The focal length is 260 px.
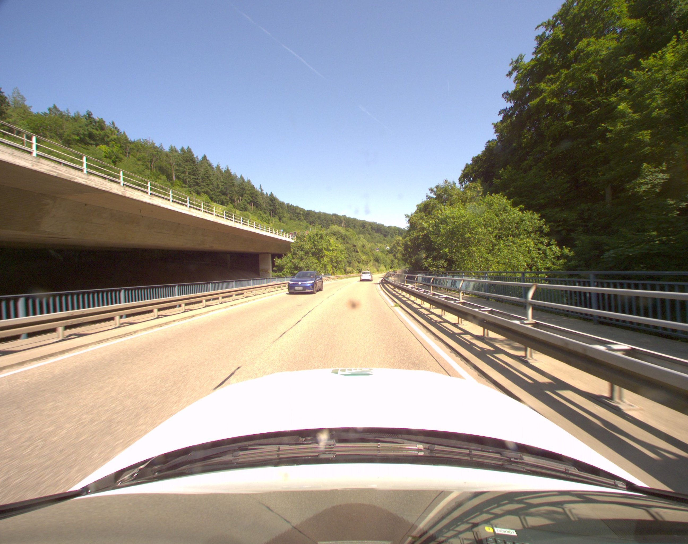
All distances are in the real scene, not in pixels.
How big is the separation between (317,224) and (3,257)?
52085 mm

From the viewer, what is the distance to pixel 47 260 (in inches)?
1804

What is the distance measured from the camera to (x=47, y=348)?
4.97 metres

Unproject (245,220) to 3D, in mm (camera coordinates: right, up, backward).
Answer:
(-15070, 7146, -37689)

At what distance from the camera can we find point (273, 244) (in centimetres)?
6167

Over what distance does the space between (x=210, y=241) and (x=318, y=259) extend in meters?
16.6

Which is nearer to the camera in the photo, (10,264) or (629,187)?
(629,187)

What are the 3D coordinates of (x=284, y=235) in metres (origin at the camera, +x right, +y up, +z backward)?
(-14.27, 7.67, -57.03)

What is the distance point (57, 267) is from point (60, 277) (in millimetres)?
4820

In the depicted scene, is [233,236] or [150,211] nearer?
[150,211]

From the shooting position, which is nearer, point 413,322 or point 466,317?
point 466,317

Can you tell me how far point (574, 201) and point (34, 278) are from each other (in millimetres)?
78687

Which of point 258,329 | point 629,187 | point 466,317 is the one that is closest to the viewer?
point 466,317

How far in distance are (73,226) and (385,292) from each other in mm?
22564

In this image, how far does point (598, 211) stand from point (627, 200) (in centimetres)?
904

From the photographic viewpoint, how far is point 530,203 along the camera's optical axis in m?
36.5

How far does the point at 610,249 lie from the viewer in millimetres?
7844

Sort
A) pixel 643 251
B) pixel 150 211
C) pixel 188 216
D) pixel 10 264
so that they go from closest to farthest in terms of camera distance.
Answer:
pixel 643 251 → pixel 150 211 → pixel 188 216 → pixel 10 264

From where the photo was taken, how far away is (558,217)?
29.4m

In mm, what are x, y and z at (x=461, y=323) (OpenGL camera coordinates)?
(2924, -1346, -6683)

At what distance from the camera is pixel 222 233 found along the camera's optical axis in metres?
38.4

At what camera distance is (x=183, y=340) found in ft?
18.9

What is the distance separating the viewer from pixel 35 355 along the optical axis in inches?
180
